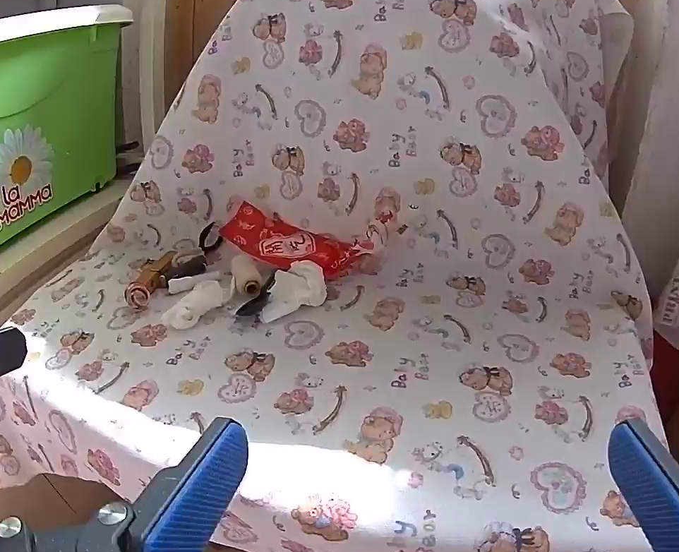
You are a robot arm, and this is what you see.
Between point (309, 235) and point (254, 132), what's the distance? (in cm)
Around 11.9 centimeters
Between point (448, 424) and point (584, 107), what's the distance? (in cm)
Around 37.5 centimeters
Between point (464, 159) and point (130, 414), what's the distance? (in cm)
Around 32.8 centimeters
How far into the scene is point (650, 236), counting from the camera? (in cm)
Around 43.8 centimeters
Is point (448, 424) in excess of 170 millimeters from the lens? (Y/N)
Y
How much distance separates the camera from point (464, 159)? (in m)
Around 0.354 meters
